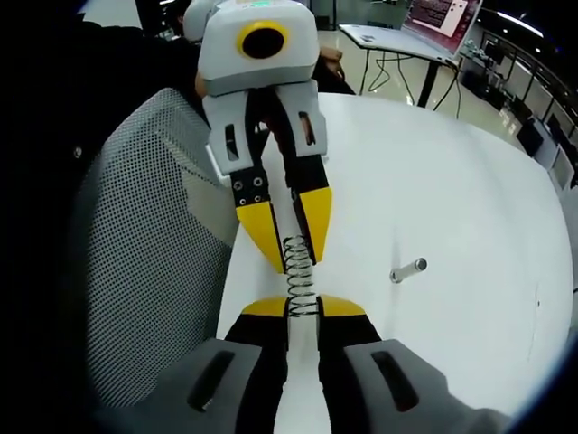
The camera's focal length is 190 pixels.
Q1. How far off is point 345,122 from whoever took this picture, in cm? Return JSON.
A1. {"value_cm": 31.5}

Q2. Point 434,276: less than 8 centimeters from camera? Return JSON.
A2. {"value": false}

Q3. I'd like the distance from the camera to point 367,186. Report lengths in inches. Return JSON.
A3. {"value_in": 9.6}

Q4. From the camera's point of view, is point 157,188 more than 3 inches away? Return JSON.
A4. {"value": true}

